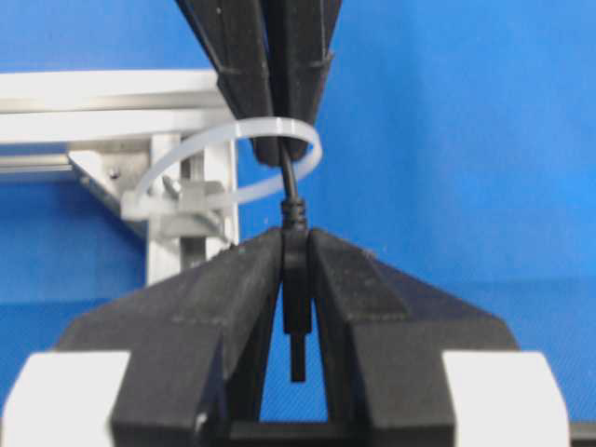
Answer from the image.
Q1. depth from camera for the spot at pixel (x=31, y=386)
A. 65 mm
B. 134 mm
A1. A

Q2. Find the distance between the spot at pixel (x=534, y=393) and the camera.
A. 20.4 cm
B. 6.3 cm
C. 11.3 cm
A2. B

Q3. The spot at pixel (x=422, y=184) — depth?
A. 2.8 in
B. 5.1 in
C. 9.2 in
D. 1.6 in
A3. C

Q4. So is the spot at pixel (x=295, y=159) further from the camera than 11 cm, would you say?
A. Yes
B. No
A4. A

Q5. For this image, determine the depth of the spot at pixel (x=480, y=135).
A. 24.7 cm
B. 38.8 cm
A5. A

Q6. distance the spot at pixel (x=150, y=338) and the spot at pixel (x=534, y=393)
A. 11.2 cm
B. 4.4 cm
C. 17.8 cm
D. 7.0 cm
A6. B

